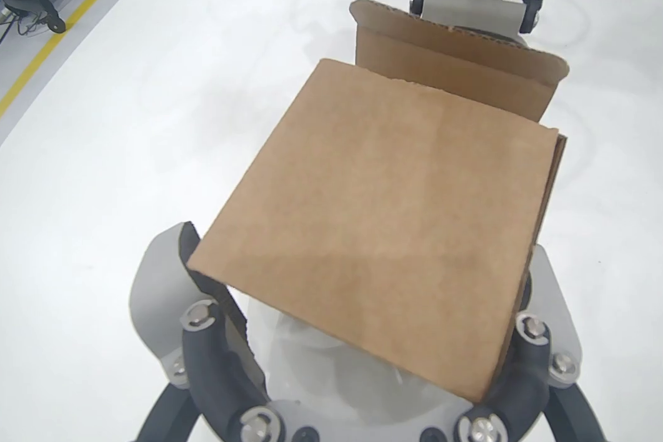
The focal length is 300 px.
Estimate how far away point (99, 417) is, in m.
0.134
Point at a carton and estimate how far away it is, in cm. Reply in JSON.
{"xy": [392, 228], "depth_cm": 8.1}
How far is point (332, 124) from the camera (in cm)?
9.5
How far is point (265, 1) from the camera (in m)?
0.240
